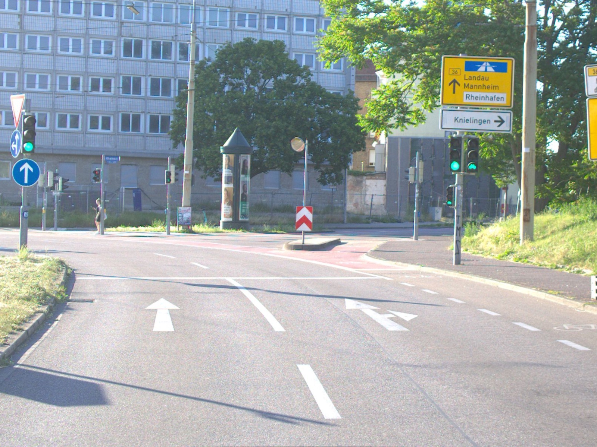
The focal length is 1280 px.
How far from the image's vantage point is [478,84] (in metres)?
29.3

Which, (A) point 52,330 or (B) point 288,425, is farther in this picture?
(A) point 52,330

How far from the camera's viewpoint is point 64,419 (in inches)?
355

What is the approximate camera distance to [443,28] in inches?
1958

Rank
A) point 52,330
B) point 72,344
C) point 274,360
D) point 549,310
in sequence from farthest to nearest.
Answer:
point 549,310 > point 52,330 > point 72,344 > point 274,360

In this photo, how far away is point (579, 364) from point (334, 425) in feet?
14.4

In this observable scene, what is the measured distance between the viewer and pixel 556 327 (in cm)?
1585

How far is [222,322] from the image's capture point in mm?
16111

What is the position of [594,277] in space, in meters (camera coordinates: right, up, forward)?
(5.76, -1.04, 24.86)

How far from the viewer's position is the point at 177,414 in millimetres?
9187

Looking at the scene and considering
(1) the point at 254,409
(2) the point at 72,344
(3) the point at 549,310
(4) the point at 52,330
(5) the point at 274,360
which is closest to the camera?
(1) the point at 254,409

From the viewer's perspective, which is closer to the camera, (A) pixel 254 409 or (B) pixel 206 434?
(B) pixel 206 434

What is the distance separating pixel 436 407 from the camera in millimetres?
9646

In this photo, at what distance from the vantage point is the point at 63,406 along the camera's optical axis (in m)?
9.47

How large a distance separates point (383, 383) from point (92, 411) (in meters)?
2.83

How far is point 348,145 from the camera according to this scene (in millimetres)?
79407

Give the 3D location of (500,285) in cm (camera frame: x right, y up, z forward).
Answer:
(373, -113, 2358)

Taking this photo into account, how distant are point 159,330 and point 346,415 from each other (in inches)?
234

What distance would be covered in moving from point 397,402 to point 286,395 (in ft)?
2.89

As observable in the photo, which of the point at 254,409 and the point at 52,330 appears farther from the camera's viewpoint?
the point at 52,330

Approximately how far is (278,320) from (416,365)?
14.4ft

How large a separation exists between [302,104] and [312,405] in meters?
69.0

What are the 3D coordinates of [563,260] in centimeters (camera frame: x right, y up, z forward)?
(589, -82, 2844)
